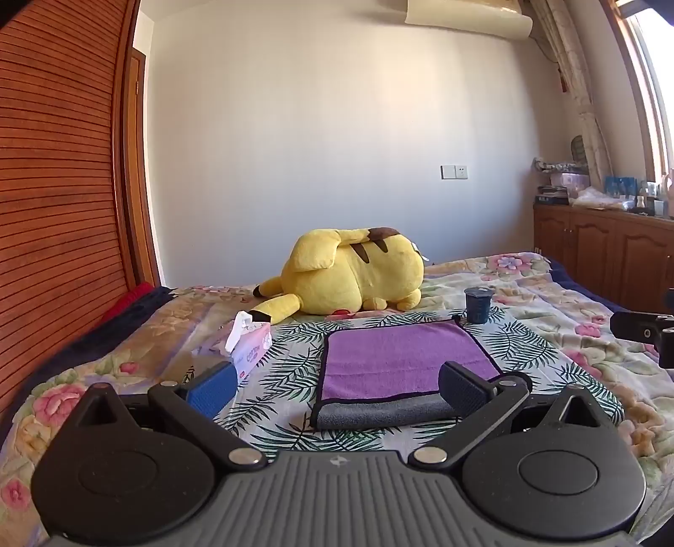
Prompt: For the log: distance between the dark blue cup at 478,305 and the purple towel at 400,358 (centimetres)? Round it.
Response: Roughly 23cm.

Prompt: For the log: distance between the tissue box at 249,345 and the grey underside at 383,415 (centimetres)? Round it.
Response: Roughly 26cm.

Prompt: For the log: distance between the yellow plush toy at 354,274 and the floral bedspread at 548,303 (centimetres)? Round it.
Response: Roughly 55cm.

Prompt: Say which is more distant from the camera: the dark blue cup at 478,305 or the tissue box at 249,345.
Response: The dark blue cup.

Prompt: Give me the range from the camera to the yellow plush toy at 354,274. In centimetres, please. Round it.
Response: Roughly 81cm.

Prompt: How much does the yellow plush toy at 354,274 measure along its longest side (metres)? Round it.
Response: Roughly 0.38m.

